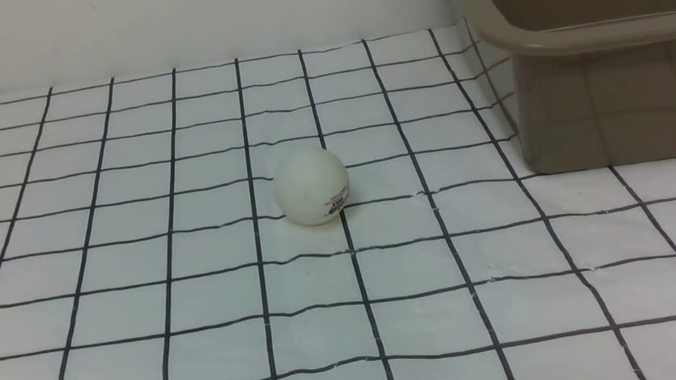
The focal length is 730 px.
- Judging by the image, how wide do you think the plain ball is? [inches]
- around 1.5 inches
